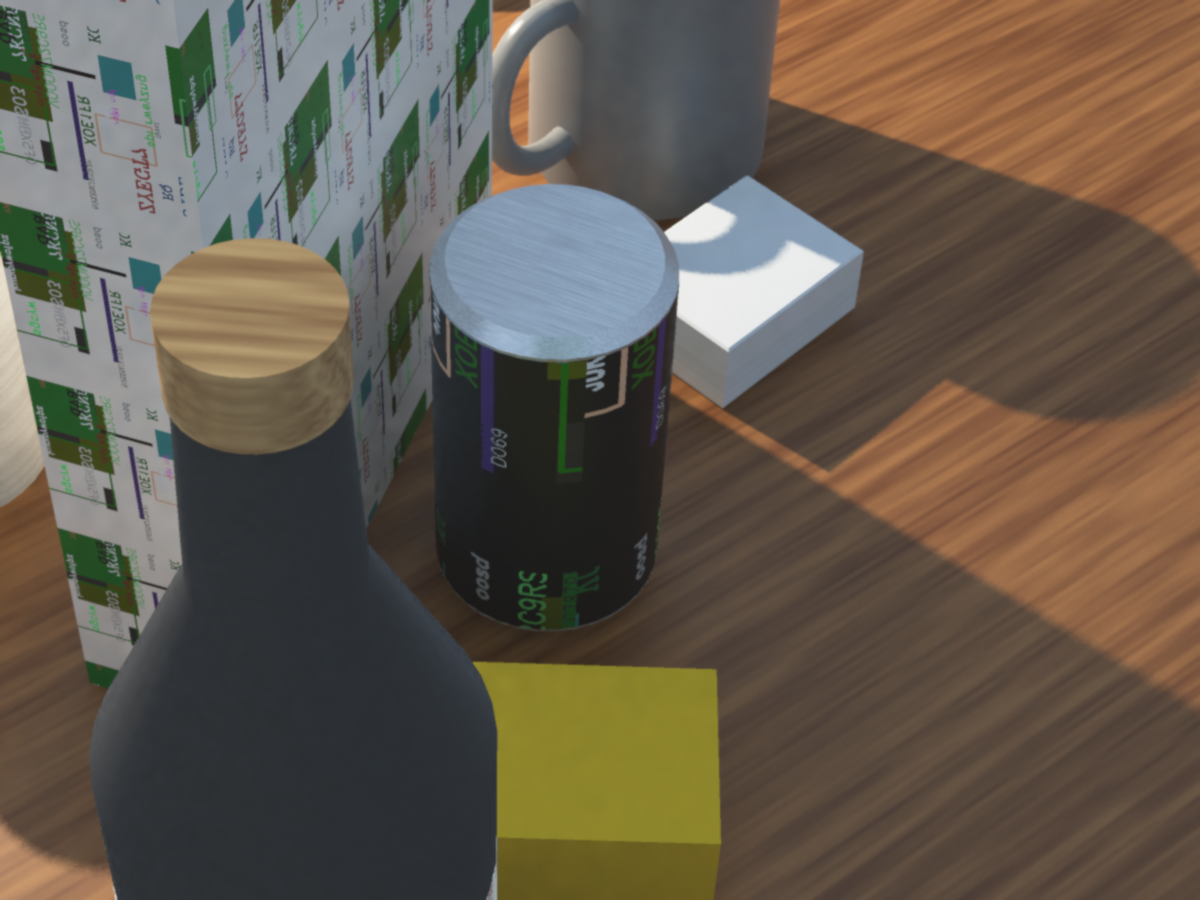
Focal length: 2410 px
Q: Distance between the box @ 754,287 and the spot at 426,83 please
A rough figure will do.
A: 15 centimetres
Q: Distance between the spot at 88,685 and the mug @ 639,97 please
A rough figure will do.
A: 26 centimetres
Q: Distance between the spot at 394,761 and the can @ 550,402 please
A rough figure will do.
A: 22 centimetres
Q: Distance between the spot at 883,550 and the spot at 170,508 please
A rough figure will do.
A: 23 centimetres
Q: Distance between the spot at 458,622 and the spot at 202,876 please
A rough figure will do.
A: 28 centimetres
